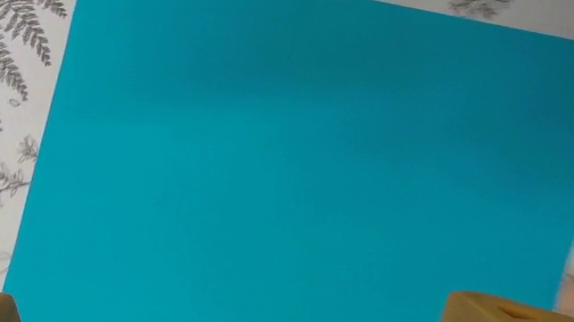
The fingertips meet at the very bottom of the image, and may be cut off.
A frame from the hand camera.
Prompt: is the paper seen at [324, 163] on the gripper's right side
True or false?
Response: true

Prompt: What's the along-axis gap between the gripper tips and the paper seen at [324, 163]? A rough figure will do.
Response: 7 cm

